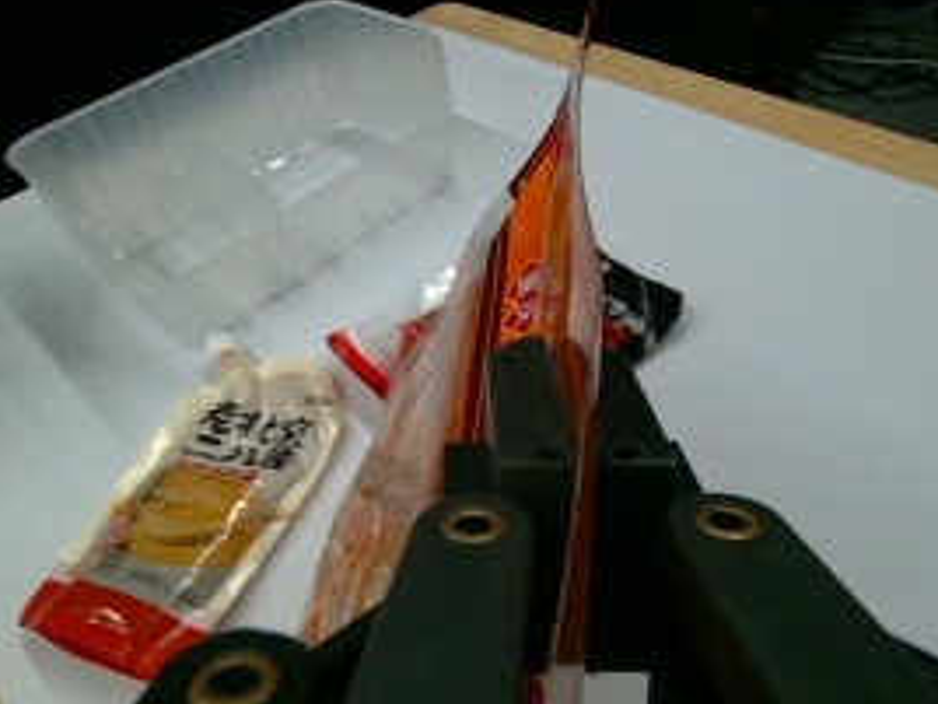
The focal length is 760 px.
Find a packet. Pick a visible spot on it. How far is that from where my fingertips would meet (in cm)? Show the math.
Where the fingertips would meet: at (545, 387), depth ≈ 11.2 cm
Packet: at (138, 593), depth ≈ 29.1 cm
Ahead = object depth - fingertip depth = 29.1 - 11.2 = 17.9 cm
Right of the fingertips ≈ -14.2 cm
Down from the fingertips ≈ 9.0 cm
Total distance = sqrt(ahead^2 + right^2 + down^2) = sqrt(17.9^2 + (-14.2)^2 + 9.0^2) = 24.6 cm
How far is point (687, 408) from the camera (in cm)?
34.6
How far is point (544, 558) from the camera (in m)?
0.075
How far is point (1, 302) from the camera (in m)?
0.482
